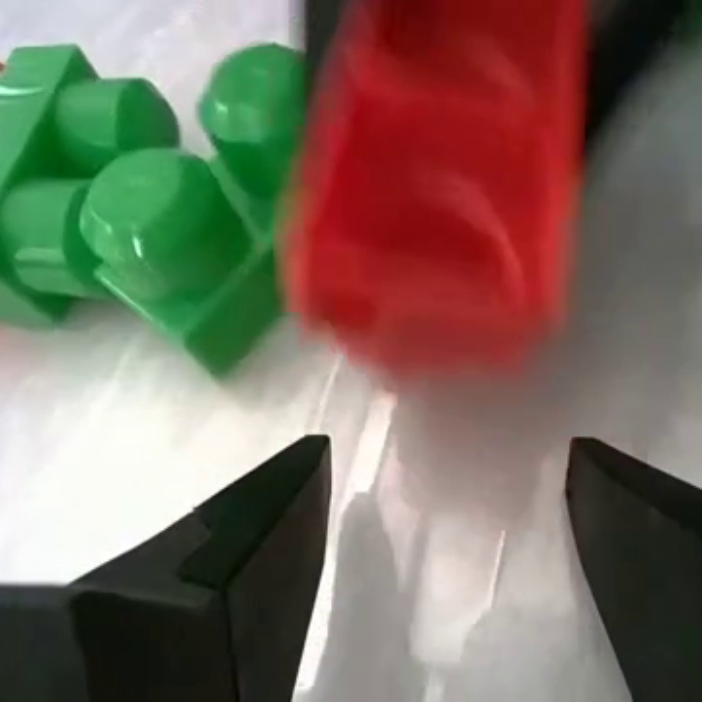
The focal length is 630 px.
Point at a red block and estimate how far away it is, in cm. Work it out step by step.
Position in the image: (441, 158)
Edges: (301, 172), (575, 192)
Size in pixels = √((575 - 301)² + (192 - 172)²) = 275 px
Actual size ≈ 3.5 cm
Distance = focal length · actual size / size in pixels = 630 · 3.5 / 275 = 8.0 cm
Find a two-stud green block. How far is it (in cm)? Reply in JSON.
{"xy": [36, 186], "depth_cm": 13.7}
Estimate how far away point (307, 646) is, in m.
0.11
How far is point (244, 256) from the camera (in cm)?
12.8
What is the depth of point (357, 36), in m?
0.09
